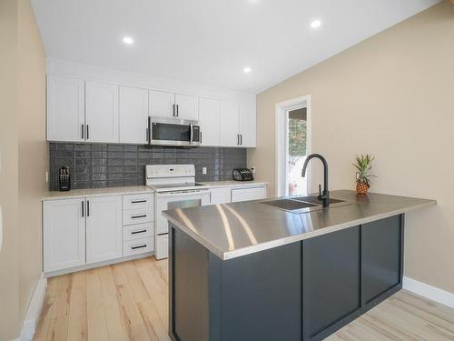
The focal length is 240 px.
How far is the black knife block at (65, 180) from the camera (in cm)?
287.3
